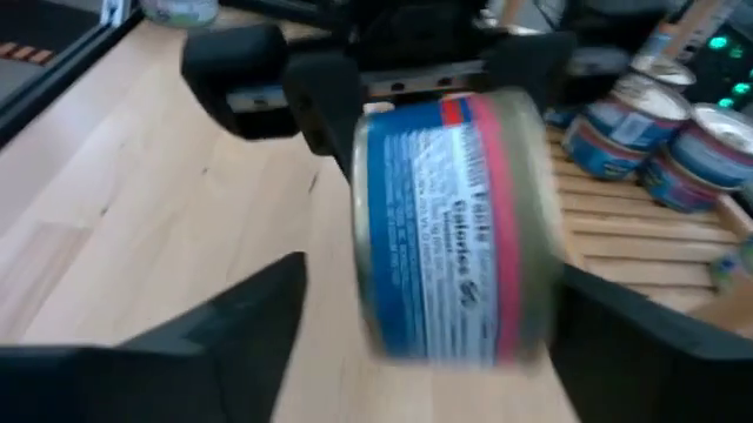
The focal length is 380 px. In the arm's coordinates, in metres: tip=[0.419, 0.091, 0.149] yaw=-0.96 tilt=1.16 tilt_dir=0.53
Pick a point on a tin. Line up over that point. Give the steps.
Tin: at (453, 223)
Going straight down, the gripper lands at: (413, 277)
Error right in the image: about 0.001 m
Error up in the image: about -0.004 m
Image right, in the arm's axes = (cos(yaw), sin(yaw)) = (cos(-0.96), sin(-0.96)) = (0.574, -0.819)
Image up, in the arm's axes = (-sin(yaw), cos(yaw)) = (0.819, 0.574)
Move = error right * image right + error up * image up = 0.001 * (0.574, -0.819) + (-0.004) * (0.819, 0.574) = (-0.003, -0.003) m
Goal = tip + move = (0.419, 0.091) + (-0.003, -0.003) = (0.416, 0.088) m
Distance to move = sqrt((-0.003)^2 + (-0.003)^2) = 0.004 m
Lined up before the move (within 0.02 m)? 0.004 < 0.02, so yes
